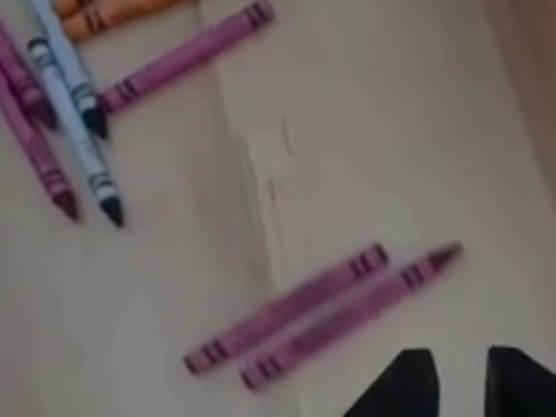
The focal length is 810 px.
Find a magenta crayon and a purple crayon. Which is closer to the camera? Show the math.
Magenta crayon: pixel (390, 289), depth ≈ 29.9 cm
Purple crayon: pixel (214, 40), depth ≈ 32.9 cm
Compare the depths: 29.9 < 32.9
Answer: magenta crayon
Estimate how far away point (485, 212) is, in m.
0.306
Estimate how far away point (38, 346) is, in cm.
30.0
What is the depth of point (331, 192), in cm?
31.2
